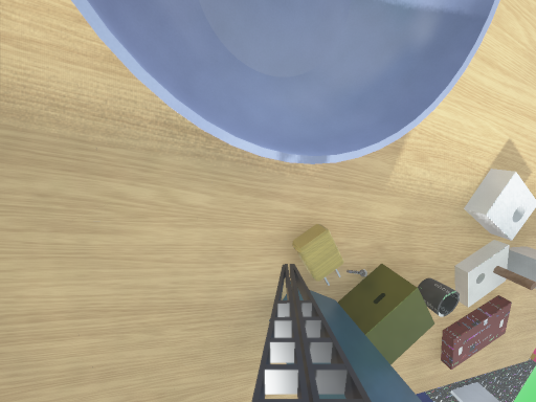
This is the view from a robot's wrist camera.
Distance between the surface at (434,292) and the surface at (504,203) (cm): 12.1
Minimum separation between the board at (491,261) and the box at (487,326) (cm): 4.7
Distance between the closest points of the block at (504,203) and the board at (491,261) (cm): 1.5
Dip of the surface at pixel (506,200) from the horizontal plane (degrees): 0
